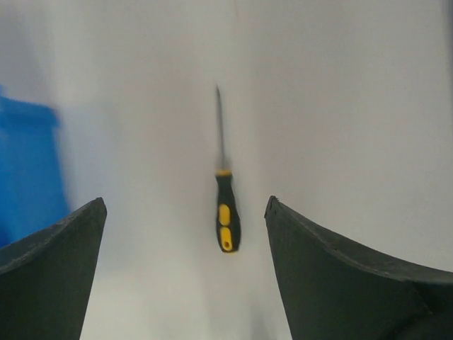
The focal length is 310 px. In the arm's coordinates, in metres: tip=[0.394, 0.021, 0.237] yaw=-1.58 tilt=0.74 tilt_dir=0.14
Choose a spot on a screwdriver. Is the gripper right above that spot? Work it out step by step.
Screwdriver: at (228, 219)
Going straight down, the gripper lands at: (210, 152)
Error right in the image ≈ 0.025 m
Error up in the image ≈ -0.078 m
Image right, in the arm's axes = (cos(yaw), sin(yaw)) = (cos(-1.58), sin(-1.58)) = (-0.009, -1.000)
Image up, in the arm's axes = (-sin(yaw), cos(yaw)) = (1.000, -0.009)
Move = error right × image right + error up × image up = 0.025 × (-0.009, -1.000) + (-0.078) × (1.000, -0.009) = (-0.078, -0.024) m
Target = tip + move = (0.394, 0.021) + (-0.078, -0.024) = (0.316, -0.003) m
Distance to move = √((-0.078)² + (-0.024)²) = 0.082 m
Lined up (within 0.02 m)? 0.082 ≥ 0.02, so no
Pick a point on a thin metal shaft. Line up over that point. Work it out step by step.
Thin metal shaft: at (218, 95)
Going straight down, the gripper lands at: (210, 152)
Error right in the image ≈ 0.008 m
Error up in the image ≈ 0.069 m
Image right, in the arm's axes = (cos(yaw), sin(yaw)) = (cos(-1.58), sin(-1.58)) = (-0.009, -1.000)
Image up, in the arm's axes = (-sin(yaw), cos(yaw)) = (1.000, -0.009)
Move = error right × image right + error up × image up = 0.008 × (-0.009, -1.000) + 0.069 × (1.000, -0.009) = (0.069, -0.009) m
Target = tip + move = (0.394, 0.021) + (0.069, -0.009) = (0.463, 0.012) m
Distance to move = √(0.069² + (-0.009)²) = 0.070 m
Lined up before moving (within 0.02 m)? 0.070 ≥ 0.02, so no
